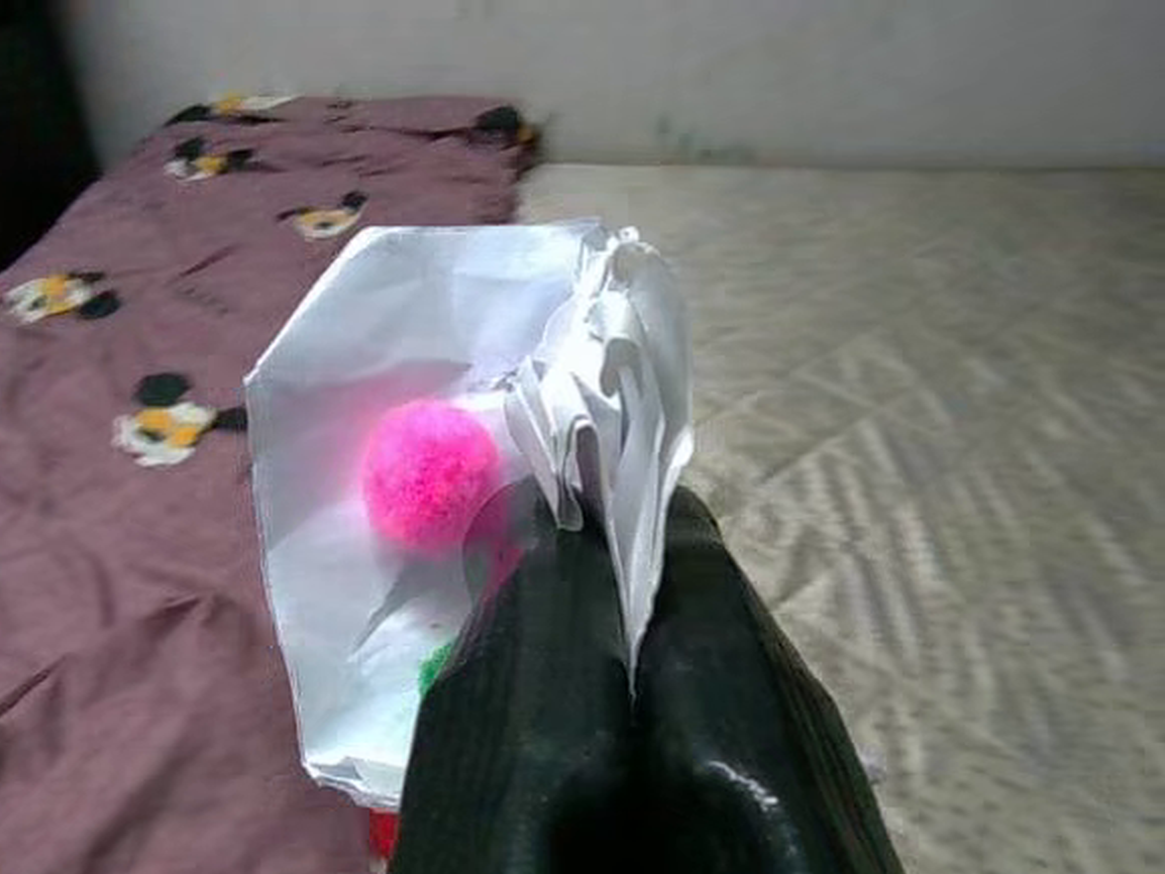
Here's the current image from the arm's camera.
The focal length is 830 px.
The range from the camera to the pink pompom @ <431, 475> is 4.2in.
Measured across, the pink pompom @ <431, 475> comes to 0.7in.
